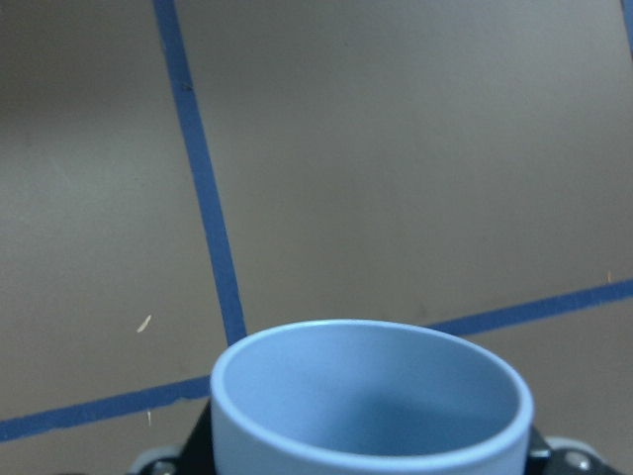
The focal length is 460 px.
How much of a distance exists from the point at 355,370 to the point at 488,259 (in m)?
0.127

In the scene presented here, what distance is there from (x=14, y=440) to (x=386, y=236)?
0.201 m

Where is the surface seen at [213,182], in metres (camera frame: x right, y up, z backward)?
(-0.051, 0.027, -0.223)

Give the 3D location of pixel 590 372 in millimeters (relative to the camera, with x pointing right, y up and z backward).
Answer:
(148, -72, -247)

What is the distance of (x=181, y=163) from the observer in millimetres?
221

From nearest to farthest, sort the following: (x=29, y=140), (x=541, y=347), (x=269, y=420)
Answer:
(x=269, y=420) < (x=29, y=140) < (x=541, y=347)

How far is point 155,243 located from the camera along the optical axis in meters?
0.220

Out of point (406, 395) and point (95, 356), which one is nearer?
point (406, 395)

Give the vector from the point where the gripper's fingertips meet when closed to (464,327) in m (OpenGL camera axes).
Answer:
(0.064, 0.012, -0.078)

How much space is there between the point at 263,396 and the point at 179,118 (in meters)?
0.144

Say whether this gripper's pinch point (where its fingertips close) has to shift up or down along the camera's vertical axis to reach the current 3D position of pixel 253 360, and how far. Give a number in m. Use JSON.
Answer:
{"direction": "up", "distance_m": 0.019}

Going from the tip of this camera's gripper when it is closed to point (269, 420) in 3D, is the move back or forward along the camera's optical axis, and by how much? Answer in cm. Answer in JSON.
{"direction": "back", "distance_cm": 2.6}

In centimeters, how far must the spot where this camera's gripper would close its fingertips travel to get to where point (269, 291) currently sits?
8.2

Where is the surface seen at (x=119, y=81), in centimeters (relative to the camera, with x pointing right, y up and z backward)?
(-9.4, 7.5, -21.8)

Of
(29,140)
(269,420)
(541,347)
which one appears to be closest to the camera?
(269,420)

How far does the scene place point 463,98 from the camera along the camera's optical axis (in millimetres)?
238

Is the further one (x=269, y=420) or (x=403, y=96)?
(x=403, y=96)

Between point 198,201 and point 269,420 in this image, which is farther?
point 198,201

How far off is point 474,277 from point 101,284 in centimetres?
18.5

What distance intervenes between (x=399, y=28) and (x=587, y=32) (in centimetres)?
10.5

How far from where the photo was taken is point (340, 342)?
0.148 m

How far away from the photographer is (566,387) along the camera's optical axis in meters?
0.246

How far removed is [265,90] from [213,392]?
0.153 metres

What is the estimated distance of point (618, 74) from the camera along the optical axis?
0.816ft

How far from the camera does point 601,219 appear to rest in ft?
0.814

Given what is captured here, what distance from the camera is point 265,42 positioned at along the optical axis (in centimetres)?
22.6

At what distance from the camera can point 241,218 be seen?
0.225 meters
